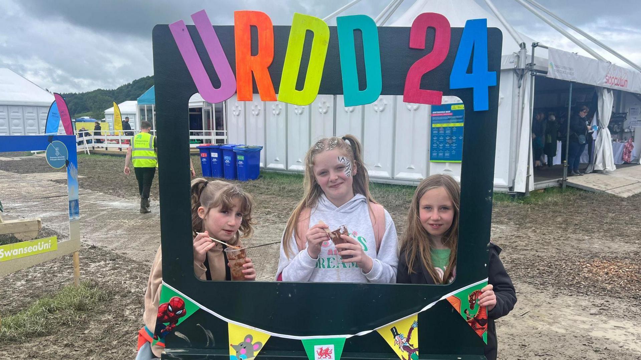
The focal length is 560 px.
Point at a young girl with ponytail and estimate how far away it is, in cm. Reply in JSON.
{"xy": [208, 254], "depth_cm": 189.5}
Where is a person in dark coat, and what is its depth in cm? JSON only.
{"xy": [442, 250], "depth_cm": 188.8}
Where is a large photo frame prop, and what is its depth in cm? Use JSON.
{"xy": [327, 301], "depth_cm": 164.1}
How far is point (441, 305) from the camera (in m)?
1.63
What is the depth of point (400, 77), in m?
1.55
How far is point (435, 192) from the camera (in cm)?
184.4
